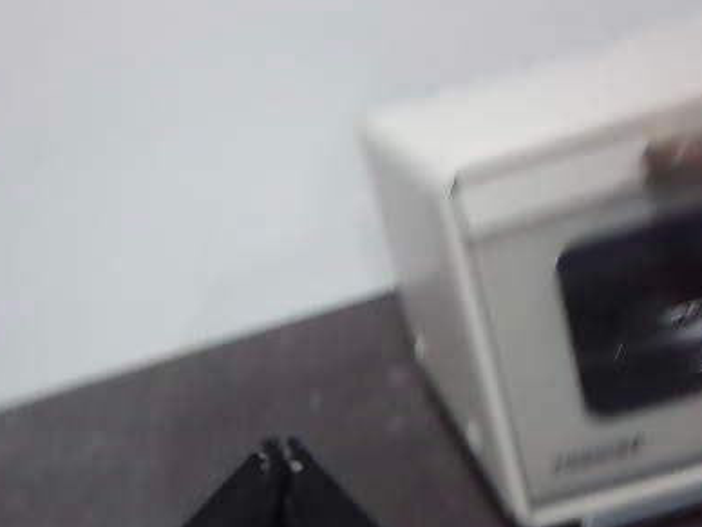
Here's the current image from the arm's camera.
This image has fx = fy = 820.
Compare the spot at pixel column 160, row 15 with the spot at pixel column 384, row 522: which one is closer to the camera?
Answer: the spot at pixel column 384, row 522
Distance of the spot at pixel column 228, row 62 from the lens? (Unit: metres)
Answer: 0.71 meters
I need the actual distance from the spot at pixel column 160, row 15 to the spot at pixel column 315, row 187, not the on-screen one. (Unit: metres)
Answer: 0.20 meters
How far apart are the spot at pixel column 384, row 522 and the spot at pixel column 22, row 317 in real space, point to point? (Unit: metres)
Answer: 0.44 meters
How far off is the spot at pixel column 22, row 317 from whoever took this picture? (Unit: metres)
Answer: 0.74 meters
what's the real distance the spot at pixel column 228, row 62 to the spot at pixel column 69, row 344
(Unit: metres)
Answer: 0.30 meters
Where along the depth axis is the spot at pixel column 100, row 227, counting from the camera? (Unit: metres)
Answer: 0.73 meters
